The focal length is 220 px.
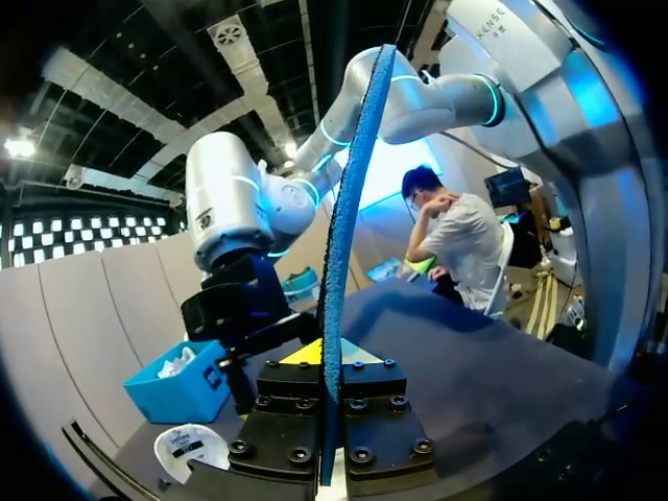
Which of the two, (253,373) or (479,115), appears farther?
(253,373)

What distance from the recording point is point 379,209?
2.140 metres

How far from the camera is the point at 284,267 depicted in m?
2.504

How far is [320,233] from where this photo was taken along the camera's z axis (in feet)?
7.741

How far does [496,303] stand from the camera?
0.826 m

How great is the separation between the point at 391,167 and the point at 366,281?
116.1 cm

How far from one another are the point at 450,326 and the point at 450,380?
0.165m

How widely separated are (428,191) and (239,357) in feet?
3.410

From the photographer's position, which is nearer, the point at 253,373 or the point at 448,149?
the point at 253,373

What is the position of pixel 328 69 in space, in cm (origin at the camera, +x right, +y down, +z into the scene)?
(-9.3, -419.1, 366.3)

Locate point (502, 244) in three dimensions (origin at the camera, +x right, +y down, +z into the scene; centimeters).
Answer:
(73.5, -4.7, 74.7)

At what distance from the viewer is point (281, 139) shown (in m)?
5.537

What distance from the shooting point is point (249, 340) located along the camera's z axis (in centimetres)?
18.9

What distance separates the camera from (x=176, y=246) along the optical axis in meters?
2.201

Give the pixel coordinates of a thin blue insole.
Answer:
(342, 241)

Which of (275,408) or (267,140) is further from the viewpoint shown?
(267,140)

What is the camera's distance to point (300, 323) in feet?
0.621

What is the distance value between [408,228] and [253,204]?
2.072 m
